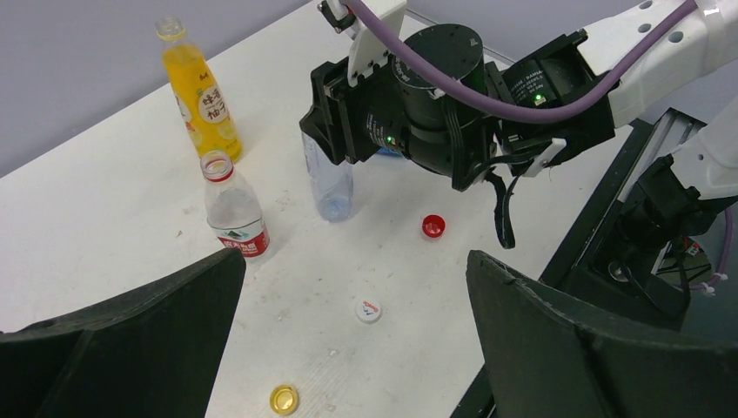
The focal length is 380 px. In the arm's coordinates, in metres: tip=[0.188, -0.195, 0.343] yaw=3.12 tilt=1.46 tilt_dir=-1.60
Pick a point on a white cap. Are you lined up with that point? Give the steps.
White cap: pixel (367, 305)
Where the gripper would land if it went straight down: (348, 387)
Error right in the picture: about 0.021 m
Error up in the picture: about 0.095 m
Picture right, in the arm's axes = (cos(yaw), sin(yaw)) = (cos(3.12), sin(3.12)) = (-1.000, 0.022)
Picture up, in the arm's axes = (-sin(yaw), cos(yaw)) = (-0.022, -1.000)
Move = error right * picture right + error up * picture up = 0.021 * (-1.000, 0.022) + 0.095 * (-0.022, -1.000) = (-0.023, -0.095) m
New position = tip + move = (0.188, -0.195) + (-0.023, -0.095) = (0.165, -0.290) m
Distance to move = sqrt((-0.023)^2 + (-0.095)^2) = 0.098 m
Lined up (within 0.02 m)? 0.098 >= 0.02, so no
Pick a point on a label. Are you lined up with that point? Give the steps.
Label: pixel (247, 239)
Where the gripper would land if it went straight down: (348, 387)
Error right in the picture: about -0.127 m
Error up in the picture: about 0.153 m
Picture right, in the arm's axes = (cos(yaw), sin(yaw)) = (cos(3.12), sin(3.12)) = (-1.000, 0.022)
Picture up, in the arm's axes = (-sin(yaw), cos(yaw)) = (-0.022, -1.000)
Move = error right * picture right + error up * picture up = -0.127 * (-1.000, 0.022) + 0.153 * (-0.022, -1.000) = (0.124, -0.156) m
New position = tip + move = (0.188, -0.195) + (0.124, -0.156) = (0.312, -0.351) m
Distance to move = sqrt(0.124^2 + (-0.156)^2) = 0.199 m
Lined up (within 0.02 m)? 0.199 >= 0.02, so no
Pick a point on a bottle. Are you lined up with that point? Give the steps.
Bottle: pixel (198, 95)
Where the gripper would land if it went straight down: (348, 387)
Error right in the picture: about -0.205 m
Error up in the picture: about 0.320 m
Picture right, in the arm's axes = (cos(yaw), sin(yaw)) = (cos(3.12), sin(3.12)) = (-1.000, 0.022)
Picture up, in the arm's axes = (-sin(yaw), cos(yaw)) = (-0.022, -1.000)
Move = error right * picture right + error up * picture up = -0.205 * (-1.000, 0.022) + 0.320 * (-0.022, -1.000) = (0.198, -0.325) m
New position = tip + move = (0.188, -0.195) + (0.198, -0.325) = (0.386, -0.520) m
Distance to move = sqrt(0.198^2 + (-0.325)^2) = 0.381 m
Lined up (within 0.02 m)? 0.381 >= 0.02, so no
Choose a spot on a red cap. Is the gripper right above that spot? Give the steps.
Red cap: pixel (434, 224)
Where the gripper would land if it went straight down: (348, 387)
Error right in the picture: about 0.116 m
Error up in the picture: about 0.218 m
Picture right, in the arm's axes = (cos(yaw), sin(yaw)) = (cos(3.12), sin(3.12)) = (-1.000, 0.022)
Picture up, in the arm's axes = (-sin(yaw), cos(yaw)) = (-0.022, -1.000)
Move = error right * picture right + error up * picture up = 0.116 * (-1.000, 0.022) + 0.218 * (-0.022, -1.000) = (-0.121, -0.215) m
New position = tip + move = (0.188, -0.195) + (-0.121, -0.215) = (0.067, -0.410) m
Distance to move = sqrt((-0.121)^2 + (-0.215)^2) = 0.247 m
Lined up (within 0.02 m)? 0.247 >= 0.02, so no
